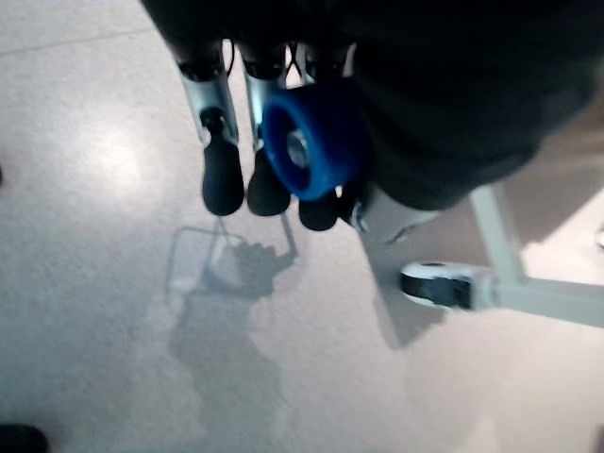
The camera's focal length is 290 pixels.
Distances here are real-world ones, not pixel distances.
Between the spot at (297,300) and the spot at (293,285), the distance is 0.025 meters.
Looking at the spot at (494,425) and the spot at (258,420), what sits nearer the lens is the spot at (258,420).
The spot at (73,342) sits 0.350 meters from the camera.
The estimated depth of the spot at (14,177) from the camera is 0.332 meters.
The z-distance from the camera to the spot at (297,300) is 0.453 meters.
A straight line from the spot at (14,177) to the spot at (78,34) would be 0.195 meters long.
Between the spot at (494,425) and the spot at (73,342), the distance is 0.761 meters.
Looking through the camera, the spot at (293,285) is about 0.451 meters away.
